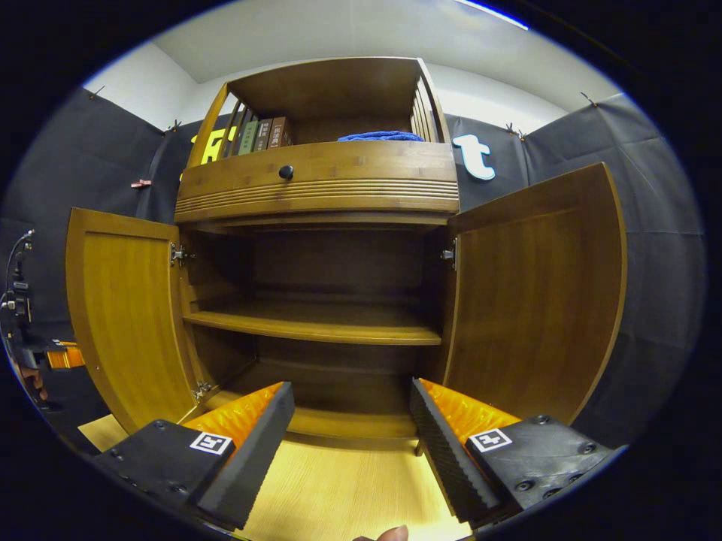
How much distance separates the camera from the point at x=368, y=241?
[A] 0.370 m [B] 0.712 m
Answer:
B
I'm wondering how far the point at x=306, y=361 is from the point at x=368, y=241.
[A] 2.365 m [B] 1.391 m [C] 0.818 m [D] 0.481 m
Answer:
D
How far does the camera sit from the point at x=252, y=106?
[A] 0.579 m [B] 0.319 m
Answer:
A
Work out how far the point at x=166, y=233 is from the camera's viewpoint.
[A] 0.079 m [B] 0.721 m [C] 0.165 m [D] 0.345 m
Answer:
D
closest to cam between the point at x=306, y=361 and the point at x=397, y=207?
[A] the point at x=306, y=361 [B] the point at x=397, y=207
Answer:
B
I need to know: is the point at x=217, y=216 nearer the camera than the point at x=314, y=388 is?
[A] No [B] Yes
Answer:
B
how far between the point at x=397, y=207 and the point at x=252, y=106
[A] 0.342 m [B] 0.164 m [C] 1.492 m [D] 0.715 m
Answer:
D
